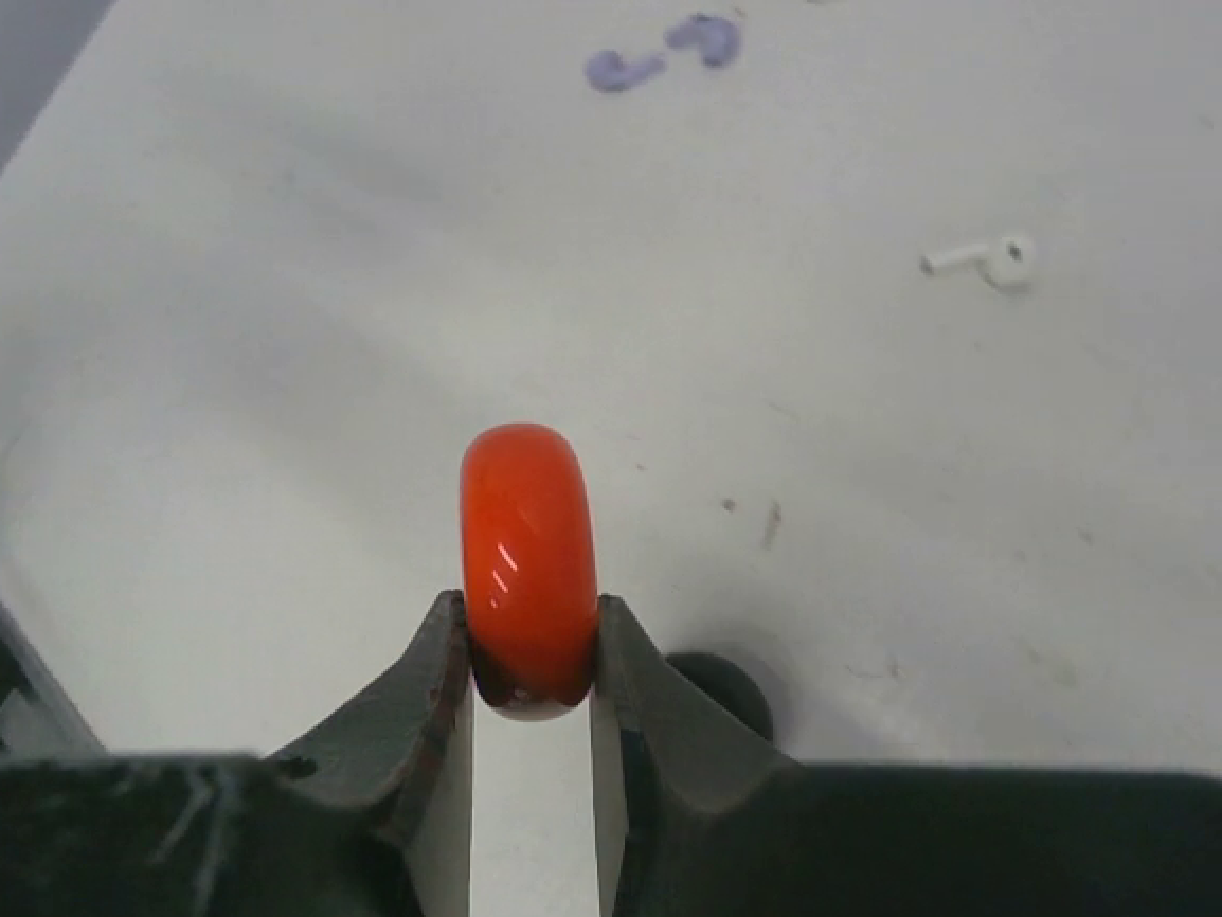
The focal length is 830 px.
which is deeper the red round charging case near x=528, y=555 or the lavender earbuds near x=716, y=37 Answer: the lavender earbuds
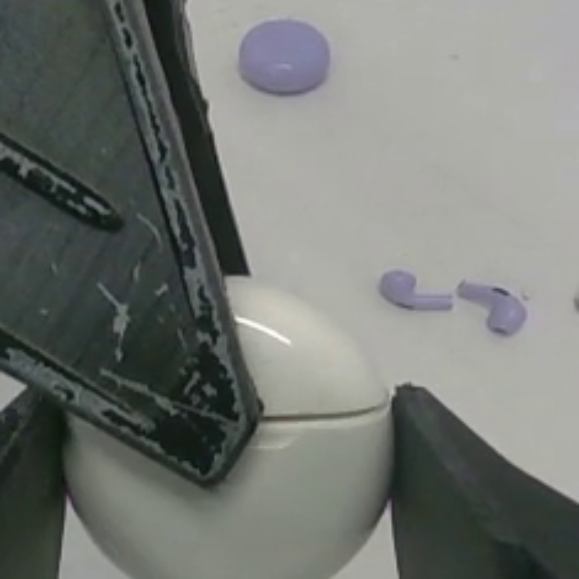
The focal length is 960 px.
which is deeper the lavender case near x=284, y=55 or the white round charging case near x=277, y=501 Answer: the lavender case
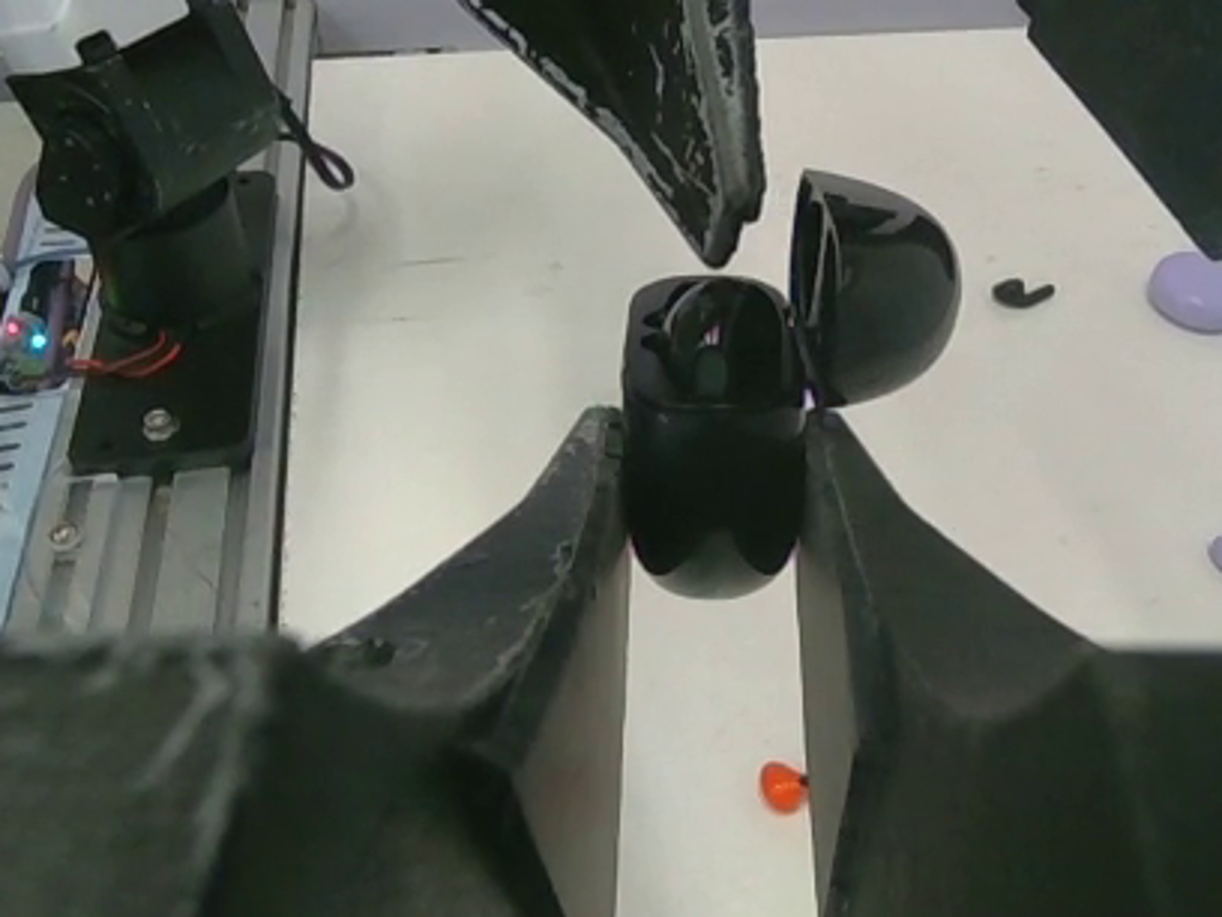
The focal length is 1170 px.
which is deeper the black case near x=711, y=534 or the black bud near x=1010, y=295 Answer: the black bud
